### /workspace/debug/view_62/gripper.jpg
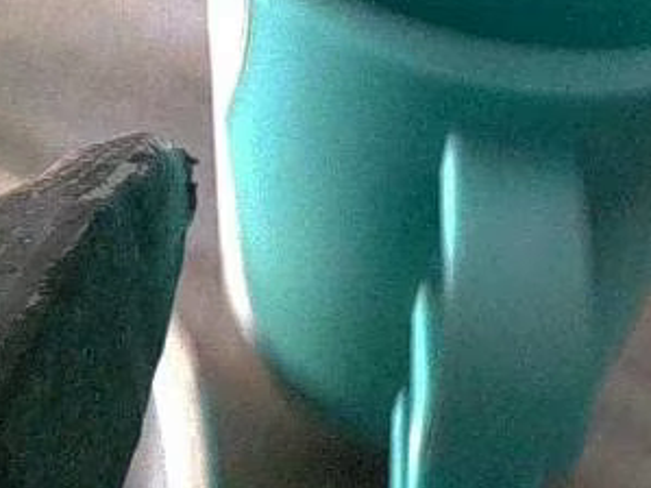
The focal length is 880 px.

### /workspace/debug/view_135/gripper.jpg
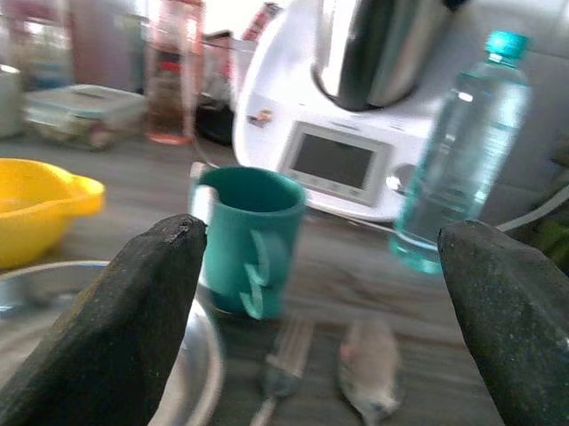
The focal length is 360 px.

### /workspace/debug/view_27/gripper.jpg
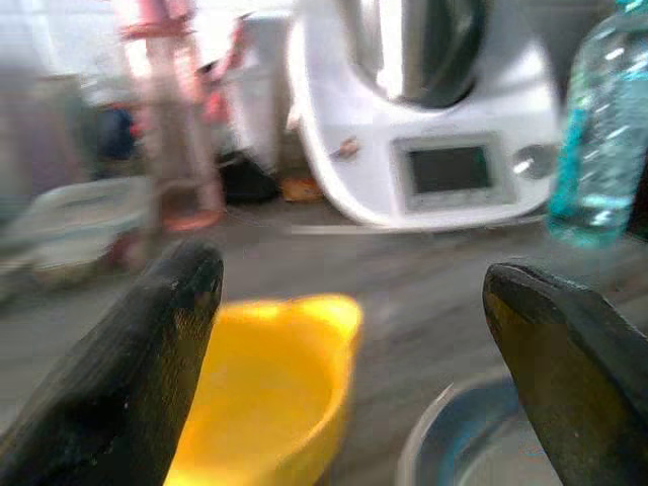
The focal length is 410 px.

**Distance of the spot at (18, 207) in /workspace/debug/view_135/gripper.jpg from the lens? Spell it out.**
Twelve inches

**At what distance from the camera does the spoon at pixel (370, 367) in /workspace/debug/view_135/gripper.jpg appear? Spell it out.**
Nine inches

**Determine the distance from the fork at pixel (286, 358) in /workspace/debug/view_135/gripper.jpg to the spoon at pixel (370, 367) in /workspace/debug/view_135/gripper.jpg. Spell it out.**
Two inches

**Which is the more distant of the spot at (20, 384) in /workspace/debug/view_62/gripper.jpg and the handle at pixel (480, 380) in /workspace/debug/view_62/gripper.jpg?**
The handle at pixel (480, 380) in /workspace/debug/view_62/gripper.jpg

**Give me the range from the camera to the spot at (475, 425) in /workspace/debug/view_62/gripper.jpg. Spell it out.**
Four inches

